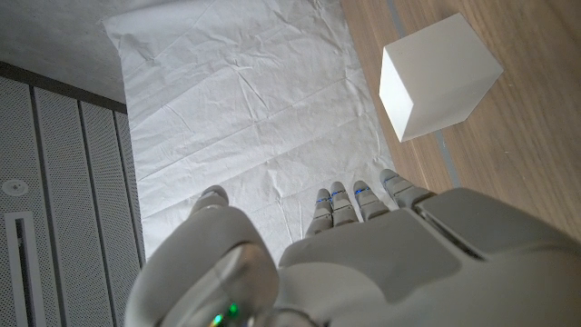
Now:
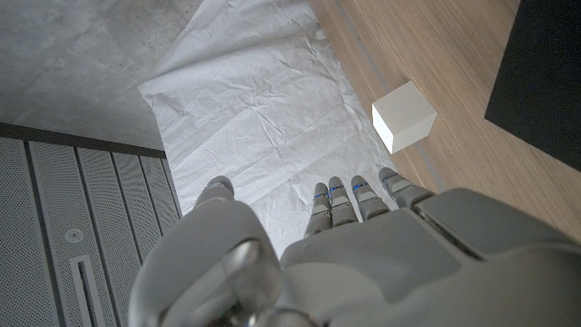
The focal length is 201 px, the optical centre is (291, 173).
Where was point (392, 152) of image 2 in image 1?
[400, 139]
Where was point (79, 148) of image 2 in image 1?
[36, 88]
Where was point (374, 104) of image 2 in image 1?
[387, 49]
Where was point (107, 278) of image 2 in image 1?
[52, 241]
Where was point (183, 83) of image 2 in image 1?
[157, 25]
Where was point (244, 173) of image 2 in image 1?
[214, 145]
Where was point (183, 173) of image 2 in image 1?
[143, 134]
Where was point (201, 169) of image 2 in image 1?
[165, 133]
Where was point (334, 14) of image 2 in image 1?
out of view
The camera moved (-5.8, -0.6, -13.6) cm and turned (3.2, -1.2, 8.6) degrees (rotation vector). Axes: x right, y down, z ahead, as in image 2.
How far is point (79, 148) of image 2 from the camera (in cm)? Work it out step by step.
Match in image 1: (36, 88)
Lens distortion: small, but non-square pixels can throw off triangulation
Estimated depth ≈ 128.4 cm
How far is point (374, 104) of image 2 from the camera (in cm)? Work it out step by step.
Match in image 1: (387, 49)
Lens distortion: small, but non-square pixels can throw off triangulation
Estimated depth ≈ 32.5 cm
